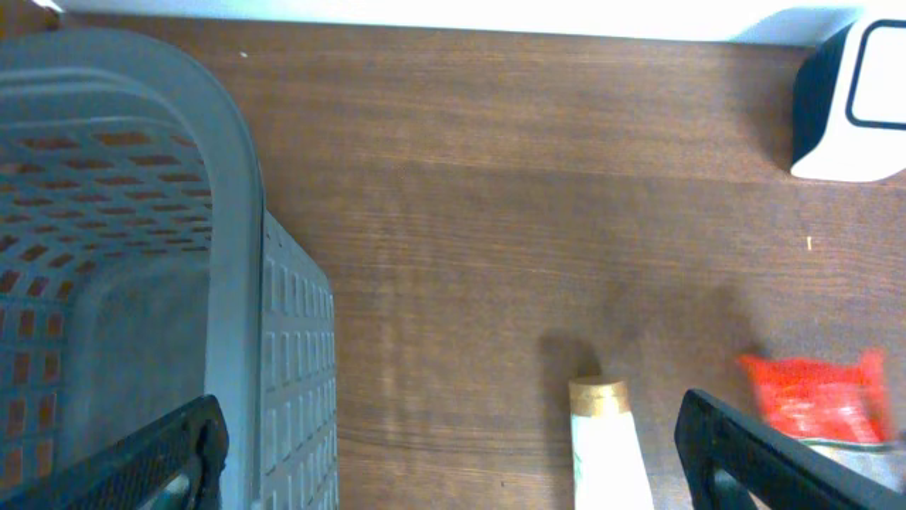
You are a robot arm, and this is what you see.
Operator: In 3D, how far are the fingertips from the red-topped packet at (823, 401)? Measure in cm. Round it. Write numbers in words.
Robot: Forty-three centimetres.
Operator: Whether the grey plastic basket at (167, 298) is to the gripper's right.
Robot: No.
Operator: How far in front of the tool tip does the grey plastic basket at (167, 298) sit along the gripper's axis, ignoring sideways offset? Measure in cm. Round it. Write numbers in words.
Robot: Thirty centimetres.
